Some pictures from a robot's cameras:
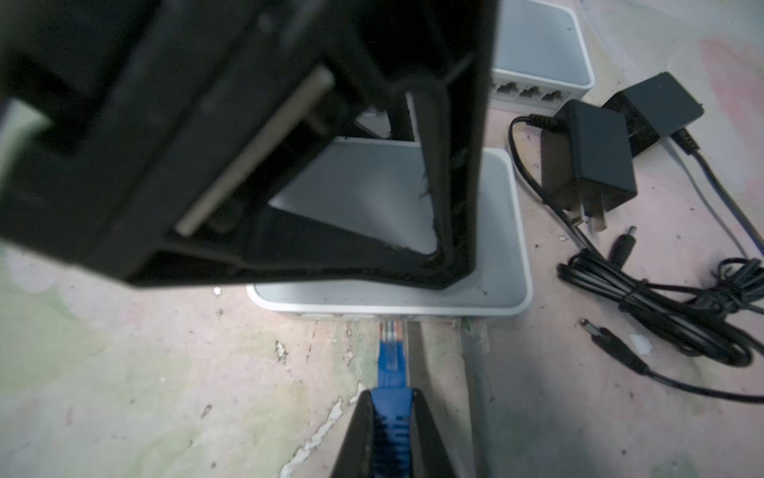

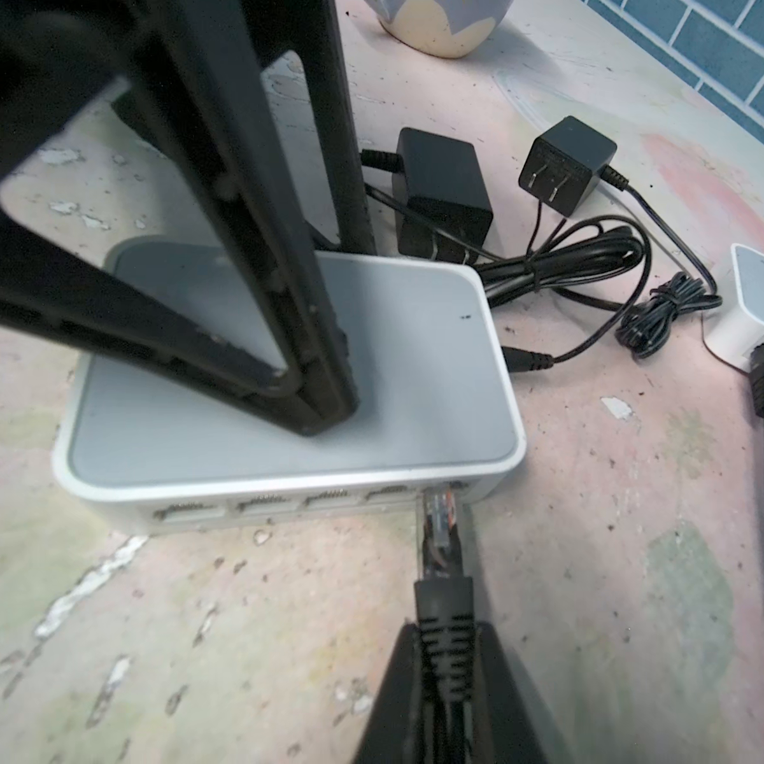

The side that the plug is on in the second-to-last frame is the right.
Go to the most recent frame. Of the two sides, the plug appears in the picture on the right.
